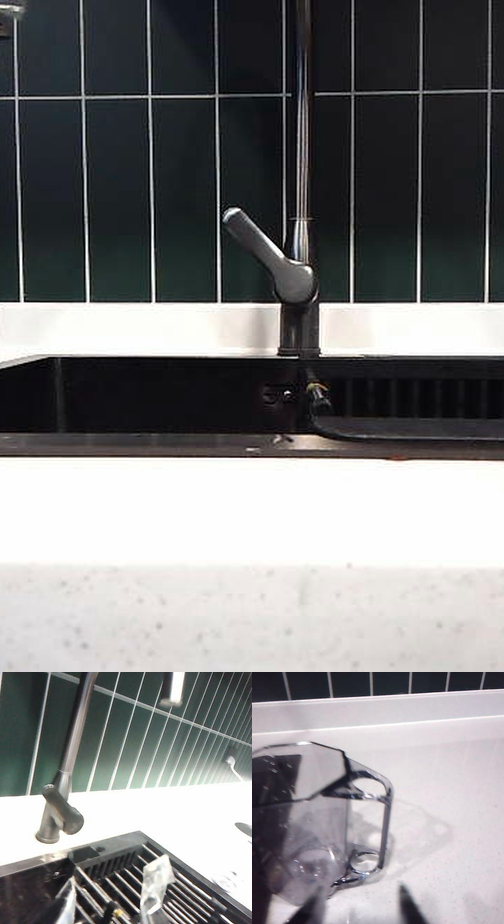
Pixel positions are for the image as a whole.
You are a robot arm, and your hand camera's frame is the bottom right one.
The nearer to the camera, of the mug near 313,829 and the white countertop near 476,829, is the mug.
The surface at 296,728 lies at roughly 18.6 in from the camera.
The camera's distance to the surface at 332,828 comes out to 5.9 in.
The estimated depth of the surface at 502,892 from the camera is 7.3 in.
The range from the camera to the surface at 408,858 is 8.5 in.
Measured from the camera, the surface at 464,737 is 17.3 in away.
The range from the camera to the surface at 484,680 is 19.2 in.
